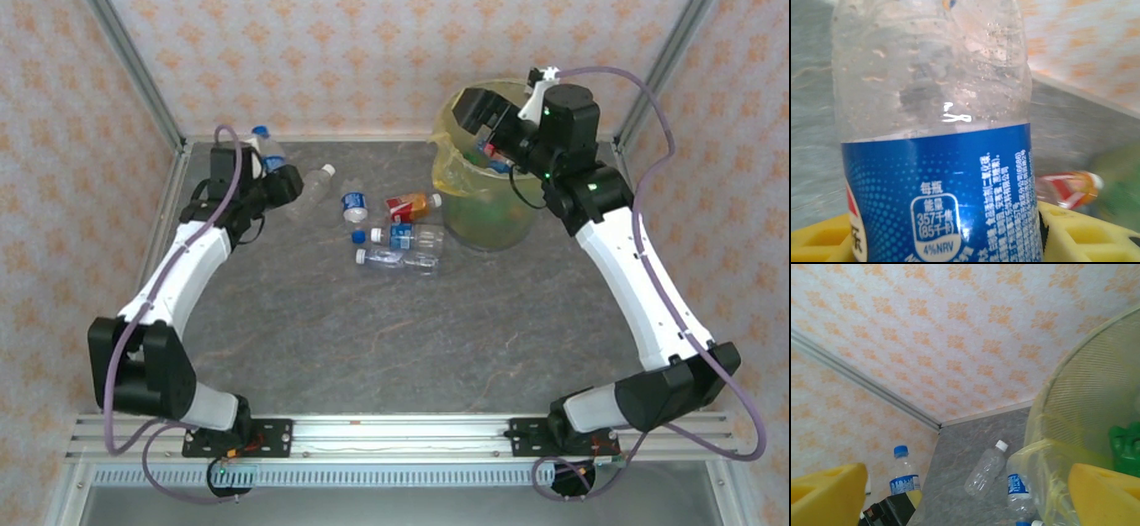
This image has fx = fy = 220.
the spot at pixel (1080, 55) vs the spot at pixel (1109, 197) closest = The spot at pixel (1109, 197)
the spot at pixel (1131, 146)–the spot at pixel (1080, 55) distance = 0.21m
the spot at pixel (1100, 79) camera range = 0.53m
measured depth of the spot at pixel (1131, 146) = 0.38m
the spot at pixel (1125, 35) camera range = 0.42m
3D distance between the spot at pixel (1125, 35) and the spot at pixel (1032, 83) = 0.19m
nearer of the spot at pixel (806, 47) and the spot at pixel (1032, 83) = The spot at pixel (806, 47)
